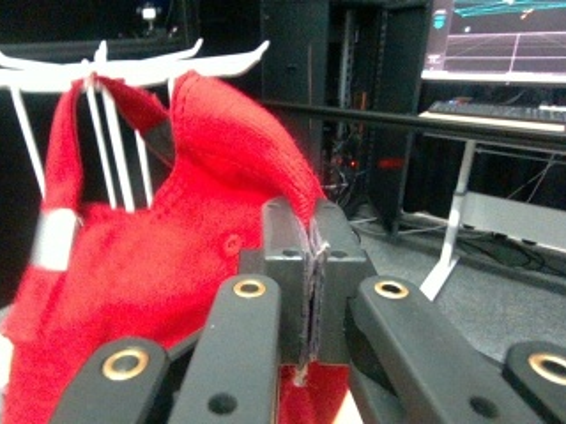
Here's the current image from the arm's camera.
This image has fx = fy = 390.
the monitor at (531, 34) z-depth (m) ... 1.3
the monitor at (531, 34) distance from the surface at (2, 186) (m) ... 1.8
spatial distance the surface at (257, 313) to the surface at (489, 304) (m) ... 1.8
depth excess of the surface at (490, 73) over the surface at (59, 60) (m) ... 0.4
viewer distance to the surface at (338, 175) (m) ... 2.1
